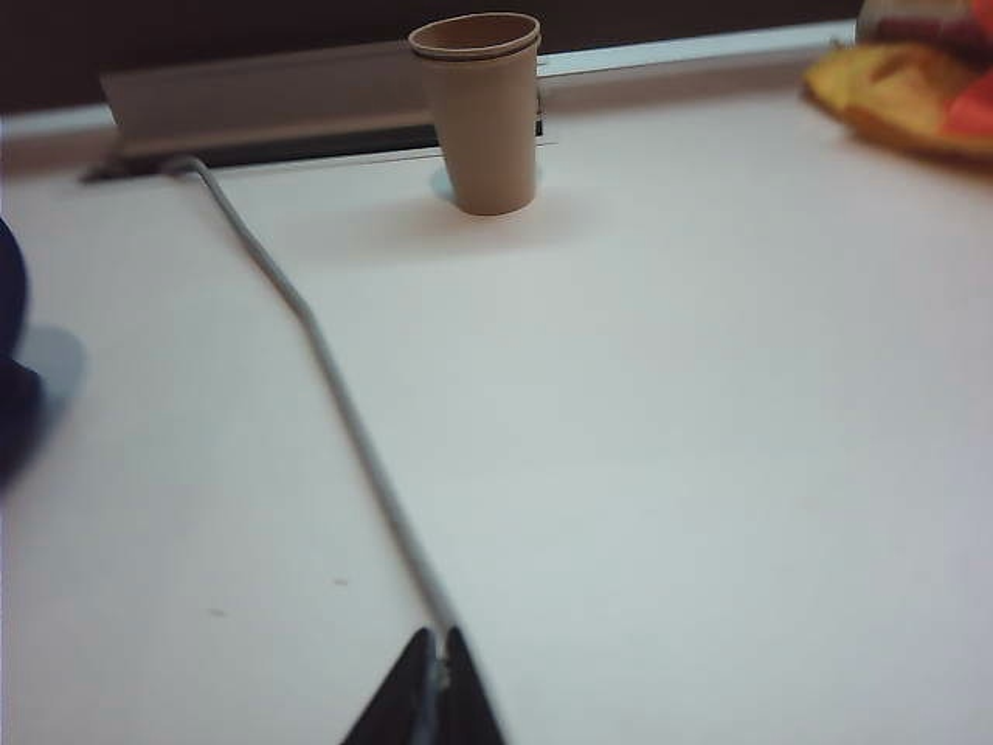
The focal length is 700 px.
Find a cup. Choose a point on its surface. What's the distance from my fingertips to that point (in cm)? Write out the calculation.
Where the fingertips would meet: pixel (439, 645), depth ≈ 9.6 cm
Cup: pixel (477, 58), depth ≈ 37.3 cm
Forward = object depth - fingertip depth = 37.3 - 9.6 = 27.7 cm
Right of the fingertips ≈ -0.6 cm
Down from the fingertips ≈ -20.2 cm
Total distance = √(forward² + right² + down²) = √(27.7² + (-0.6)² + (-20.2)²) = 34.3 cm
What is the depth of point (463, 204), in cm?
44.8
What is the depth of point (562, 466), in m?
0.268
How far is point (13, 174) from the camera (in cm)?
60.6
